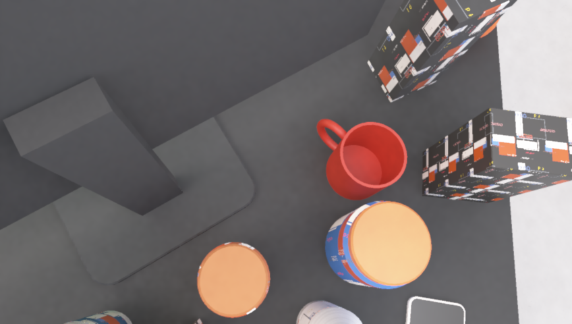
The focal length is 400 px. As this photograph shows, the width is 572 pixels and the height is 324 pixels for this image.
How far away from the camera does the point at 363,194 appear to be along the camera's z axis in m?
0.485

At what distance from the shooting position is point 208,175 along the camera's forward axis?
0.506 m

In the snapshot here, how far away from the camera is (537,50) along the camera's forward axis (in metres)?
1.586

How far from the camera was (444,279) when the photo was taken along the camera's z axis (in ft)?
1.672

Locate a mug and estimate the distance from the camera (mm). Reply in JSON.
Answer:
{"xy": [363, 158], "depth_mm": 536}

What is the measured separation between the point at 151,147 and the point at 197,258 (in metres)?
0.167

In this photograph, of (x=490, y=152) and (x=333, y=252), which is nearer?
(x=490, y=152)

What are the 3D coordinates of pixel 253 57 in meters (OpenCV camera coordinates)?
(-0.027, -0.088, 0.341)

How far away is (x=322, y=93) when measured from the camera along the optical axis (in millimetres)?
560

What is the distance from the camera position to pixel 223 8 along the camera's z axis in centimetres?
25.6

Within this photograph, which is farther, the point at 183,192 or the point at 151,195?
the point at 183,192

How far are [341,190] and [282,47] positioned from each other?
21.2 centimetres

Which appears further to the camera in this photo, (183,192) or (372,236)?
(183,192)

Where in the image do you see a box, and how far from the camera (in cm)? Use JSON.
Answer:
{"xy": [499, 156], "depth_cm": 38.5}

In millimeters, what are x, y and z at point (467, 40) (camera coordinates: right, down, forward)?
(205, -137, 454)

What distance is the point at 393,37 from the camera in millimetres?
491

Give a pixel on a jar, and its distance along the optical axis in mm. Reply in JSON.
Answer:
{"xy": [233, 279], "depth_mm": 367}

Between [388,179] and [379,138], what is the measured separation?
5.2 centimetres

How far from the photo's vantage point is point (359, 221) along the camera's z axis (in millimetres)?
394

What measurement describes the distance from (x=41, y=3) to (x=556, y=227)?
164.7 centimetres
